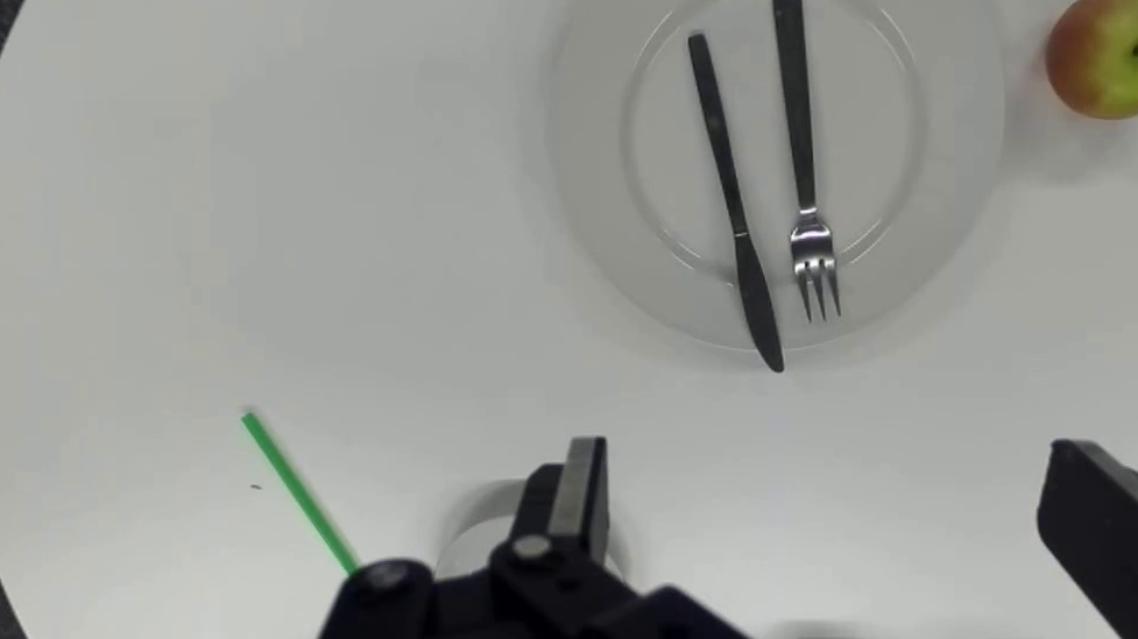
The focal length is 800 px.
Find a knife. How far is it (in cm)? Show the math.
Pixel: (728, 172)
Edges: (691, 36), (773, 369)
Span in pixels = sqrt((773 - 691)**2 + (369 - 36)**2) = 343 px
Actual span ~ 20.1 cm
Distance = focal length * actual span / span in pixels = 800 * 20.1 / 343 = 46.9 cm
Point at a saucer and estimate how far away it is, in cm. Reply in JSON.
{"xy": [468, 540], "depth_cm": 57.8}
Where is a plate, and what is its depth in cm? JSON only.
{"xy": [591, 149], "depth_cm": 46.9}
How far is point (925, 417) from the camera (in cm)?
53.6
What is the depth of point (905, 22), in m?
0.445
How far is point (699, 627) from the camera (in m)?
0.092
